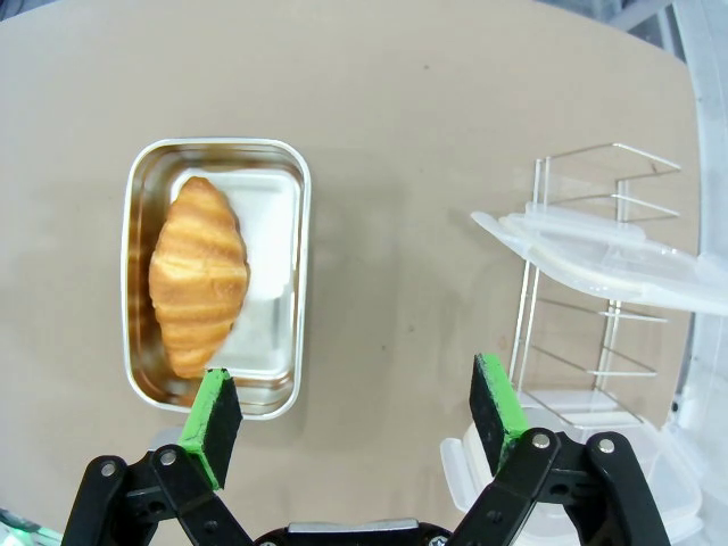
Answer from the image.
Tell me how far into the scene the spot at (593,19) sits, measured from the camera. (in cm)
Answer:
32.0 cm
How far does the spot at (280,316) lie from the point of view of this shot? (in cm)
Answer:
31.3 cm
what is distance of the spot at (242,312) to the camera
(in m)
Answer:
0.309 m
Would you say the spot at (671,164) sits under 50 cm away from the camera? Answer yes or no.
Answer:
yes
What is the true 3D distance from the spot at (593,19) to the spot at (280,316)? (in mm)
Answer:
421 mm
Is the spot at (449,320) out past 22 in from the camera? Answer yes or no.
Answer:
no
